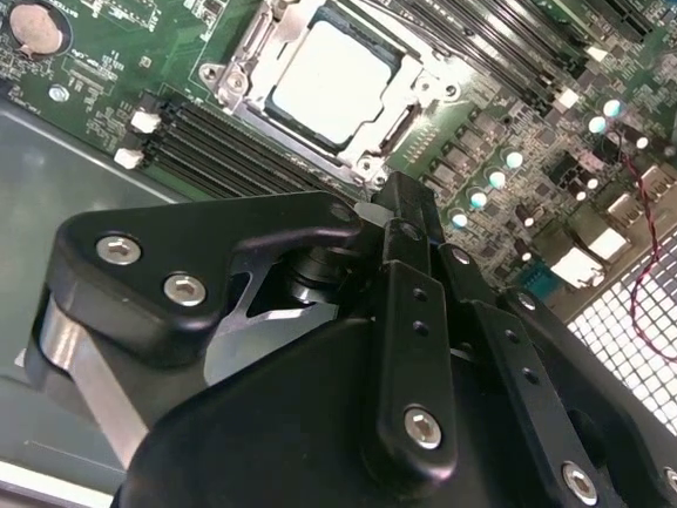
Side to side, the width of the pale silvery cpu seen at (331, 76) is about 4.4 centimetres.
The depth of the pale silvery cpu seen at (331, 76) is 20.6 centimetres.
